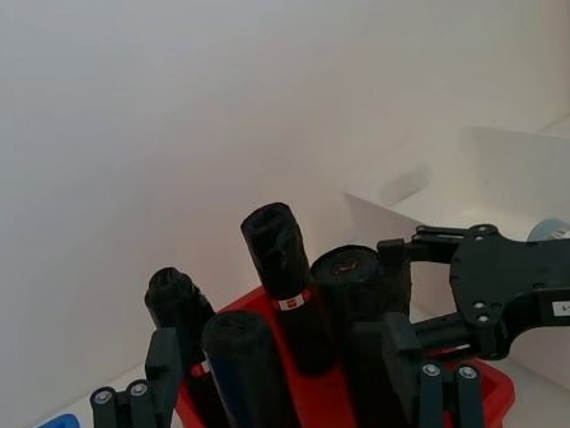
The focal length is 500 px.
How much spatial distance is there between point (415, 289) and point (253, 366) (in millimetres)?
263

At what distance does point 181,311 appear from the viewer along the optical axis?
0.358m

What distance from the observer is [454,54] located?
686mm

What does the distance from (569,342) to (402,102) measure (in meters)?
0.383

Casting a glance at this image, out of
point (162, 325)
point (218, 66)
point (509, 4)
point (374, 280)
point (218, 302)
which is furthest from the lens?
point (509, 4)

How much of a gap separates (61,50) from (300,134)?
0.275 m

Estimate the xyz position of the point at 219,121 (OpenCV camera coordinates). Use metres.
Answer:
(-0.070, -0.099, 0.529)

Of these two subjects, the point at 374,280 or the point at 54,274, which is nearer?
the point at 374,280

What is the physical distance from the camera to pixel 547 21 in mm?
772

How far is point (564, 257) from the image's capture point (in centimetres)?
27.0

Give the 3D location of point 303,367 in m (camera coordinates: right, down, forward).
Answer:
(0.016, 0.136, 0.460)

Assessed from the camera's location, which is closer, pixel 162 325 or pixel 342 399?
pixel 162 325

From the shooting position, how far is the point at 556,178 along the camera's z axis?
52.8 cm

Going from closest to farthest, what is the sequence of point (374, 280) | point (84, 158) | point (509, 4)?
point (374, 280) → point (84, 158) → point (509, 4)

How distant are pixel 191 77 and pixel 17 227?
0.721ft

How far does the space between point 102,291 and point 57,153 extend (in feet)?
0.483

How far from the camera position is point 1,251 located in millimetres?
447

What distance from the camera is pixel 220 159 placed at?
0.541 m

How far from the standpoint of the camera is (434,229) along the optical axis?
33.5cm

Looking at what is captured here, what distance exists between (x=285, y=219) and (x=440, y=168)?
0.958 ft

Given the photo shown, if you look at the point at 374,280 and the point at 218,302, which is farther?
the point at 218,302

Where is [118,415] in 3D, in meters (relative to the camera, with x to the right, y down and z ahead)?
(-0.052, 0.063, 0.159)

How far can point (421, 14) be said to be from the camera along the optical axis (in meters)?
0.637
